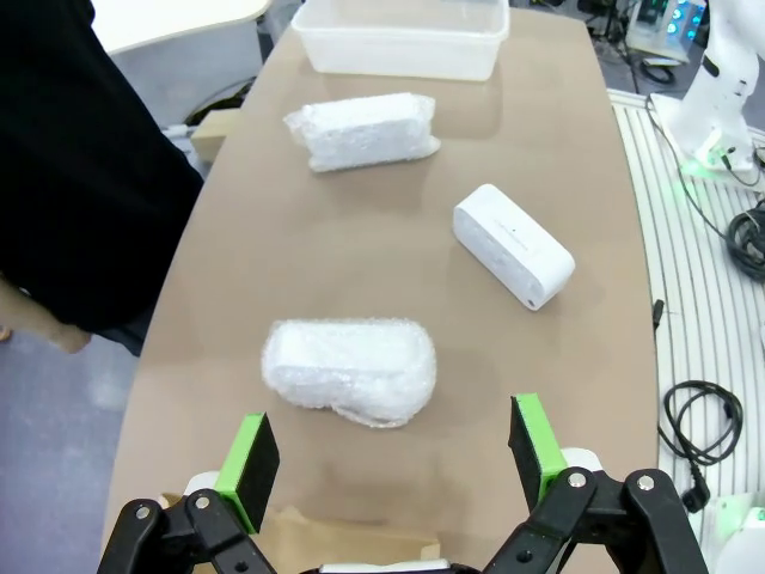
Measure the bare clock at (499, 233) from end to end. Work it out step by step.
Physical size ≈ 13.5 cm
Endpoints: (464, 198), (558, 290)
Size in pixels = sqrt((558 - 464)^2 + (290 - 198)^2) = 132 px
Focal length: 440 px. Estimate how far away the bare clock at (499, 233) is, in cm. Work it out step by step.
Depth = focal length * physical size / size in pixels = 440 * 13.5 / 132 = 45.0 cm
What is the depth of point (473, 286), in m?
0.479
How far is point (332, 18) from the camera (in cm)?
66.7
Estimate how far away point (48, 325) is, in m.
0.537
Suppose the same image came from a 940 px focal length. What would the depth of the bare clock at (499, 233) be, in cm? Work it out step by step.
Depth = focal length * physical size / size in pixels = 940 * 13.5 / 132 = 96.1 cm
